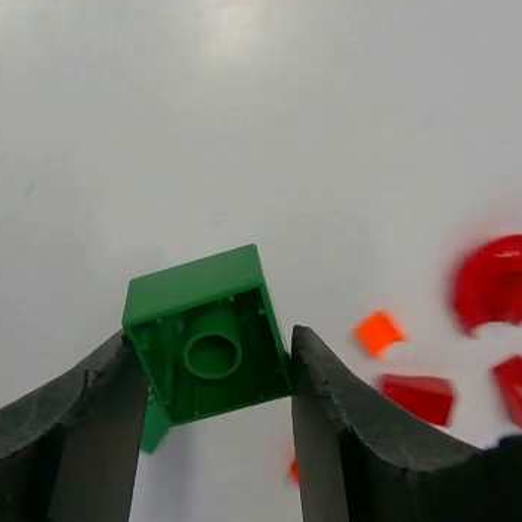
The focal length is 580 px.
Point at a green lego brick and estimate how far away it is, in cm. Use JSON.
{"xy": [200, 321], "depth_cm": 12.6}
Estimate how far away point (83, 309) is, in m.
0.23
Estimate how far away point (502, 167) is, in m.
0.25
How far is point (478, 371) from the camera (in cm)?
27.4
